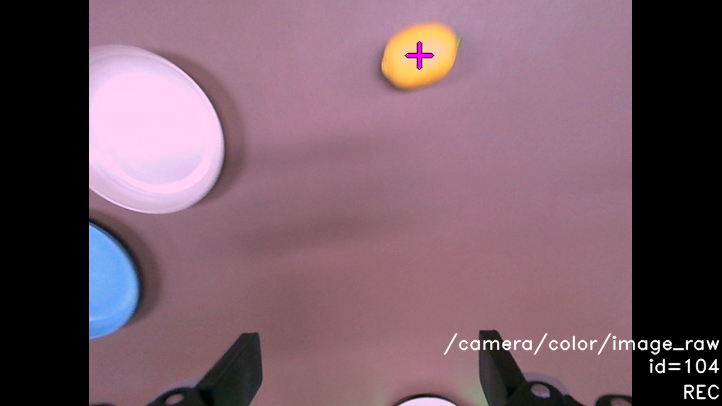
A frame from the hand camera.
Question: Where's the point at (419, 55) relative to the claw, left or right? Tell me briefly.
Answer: Right for the point at (419, 55).

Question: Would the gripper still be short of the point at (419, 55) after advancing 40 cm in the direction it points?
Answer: No.

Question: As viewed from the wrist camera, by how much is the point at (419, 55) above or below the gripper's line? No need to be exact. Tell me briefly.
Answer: 19 cm up.

